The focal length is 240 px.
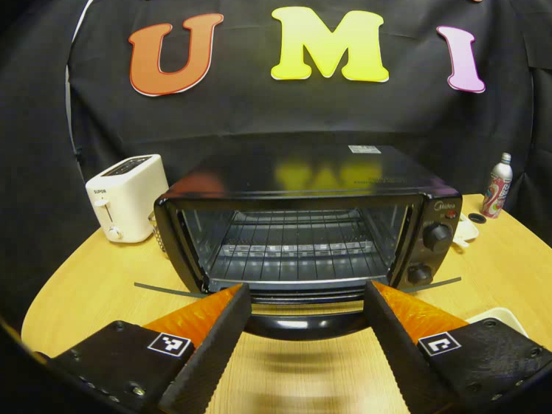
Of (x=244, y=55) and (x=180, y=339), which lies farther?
(x=244, y=55)

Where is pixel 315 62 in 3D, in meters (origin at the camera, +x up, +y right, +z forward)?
(0.477, 0.100, 0.560)

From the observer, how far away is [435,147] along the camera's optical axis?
63.9cm

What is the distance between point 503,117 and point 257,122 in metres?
0.955

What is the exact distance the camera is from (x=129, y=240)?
1.454ft

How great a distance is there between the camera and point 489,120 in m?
0.551

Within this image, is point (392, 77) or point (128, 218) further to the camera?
point (392, 77)

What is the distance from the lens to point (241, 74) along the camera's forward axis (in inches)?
22.77

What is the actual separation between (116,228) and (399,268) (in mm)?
525

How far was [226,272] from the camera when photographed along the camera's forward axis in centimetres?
32.4

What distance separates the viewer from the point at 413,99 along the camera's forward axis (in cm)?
57.5

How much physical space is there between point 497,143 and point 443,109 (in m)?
0.335

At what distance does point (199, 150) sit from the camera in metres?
0.677

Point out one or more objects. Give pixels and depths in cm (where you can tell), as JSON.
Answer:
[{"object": "black electric oven", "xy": [313, 177], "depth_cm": 25.9}, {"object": "wooden table", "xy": [83, 288]}, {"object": "small bottle", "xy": [495, 177], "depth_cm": 40.7}, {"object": "white toaster", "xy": [128, 198], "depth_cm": 40.9}]

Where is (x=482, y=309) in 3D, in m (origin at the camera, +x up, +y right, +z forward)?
(-0.196, 0.307, 0.225)

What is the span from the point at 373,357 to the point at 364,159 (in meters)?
0.312

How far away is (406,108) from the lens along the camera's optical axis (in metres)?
0.591

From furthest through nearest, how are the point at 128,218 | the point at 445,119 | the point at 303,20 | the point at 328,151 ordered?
the point at 445,119 > the point at 303,20 > the point at 128,218 > the point at 328,151
